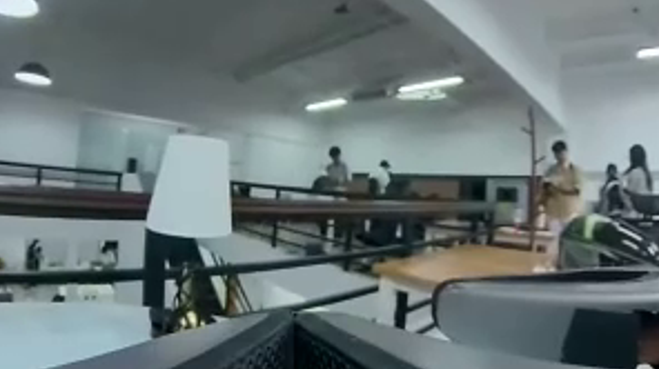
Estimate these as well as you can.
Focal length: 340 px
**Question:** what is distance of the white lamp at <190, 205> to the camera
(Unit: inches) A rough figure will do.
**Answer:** Roughly 21 inches

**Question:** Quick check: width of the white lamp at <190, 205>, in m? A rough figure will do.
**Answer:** Roughly 0.13 meters

